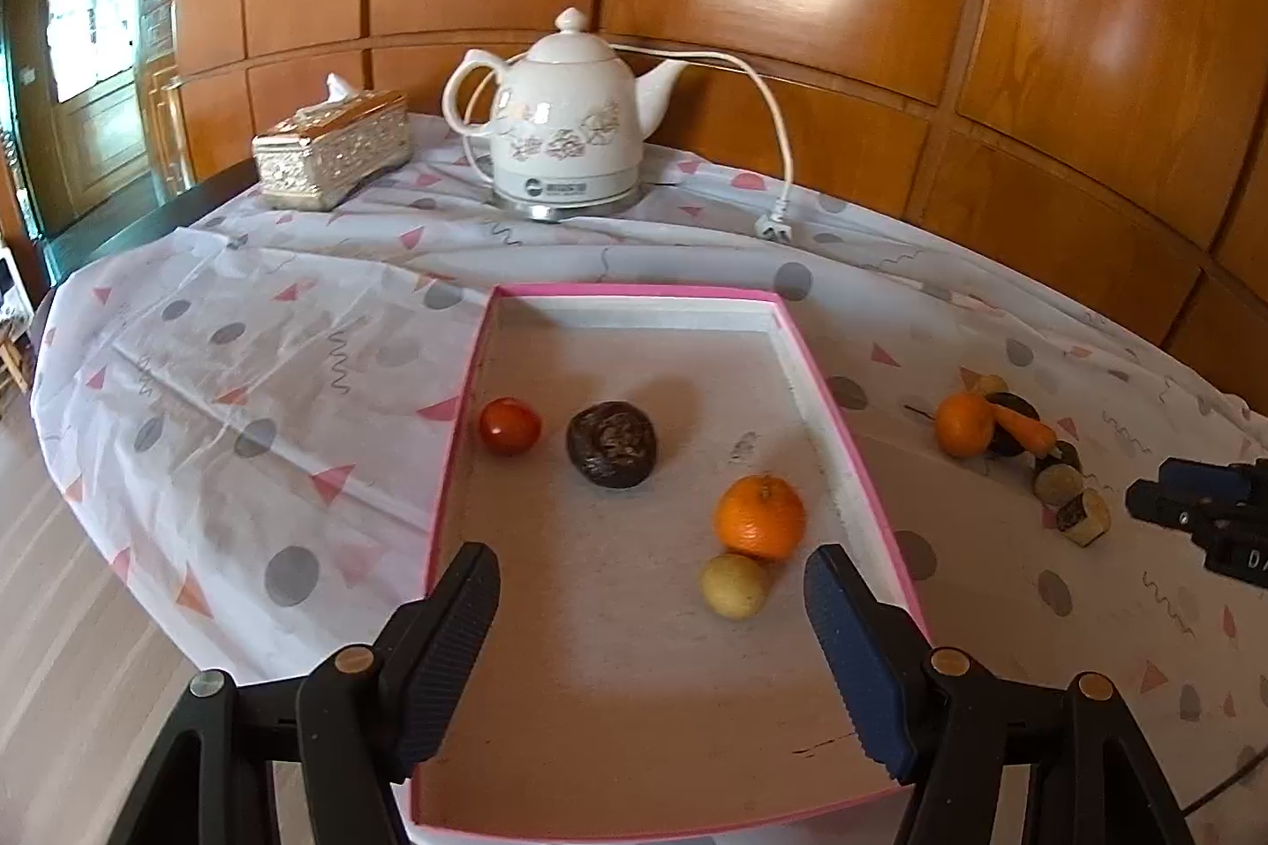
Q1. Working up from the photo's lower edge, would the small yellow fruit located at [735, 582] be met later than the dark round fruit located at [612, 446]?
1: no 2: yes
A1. 1

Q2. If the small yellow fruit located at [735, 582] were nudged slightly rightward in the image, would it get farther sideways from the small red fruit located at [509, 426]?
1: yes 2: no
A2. 1

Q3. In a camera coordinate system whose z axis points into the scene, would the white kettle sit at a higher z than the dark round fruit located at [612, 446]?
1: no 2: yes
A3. 2

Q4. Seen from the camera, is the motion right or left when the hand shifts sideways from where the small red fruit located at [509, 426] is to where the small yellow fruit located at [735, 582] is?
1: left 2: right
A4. 2

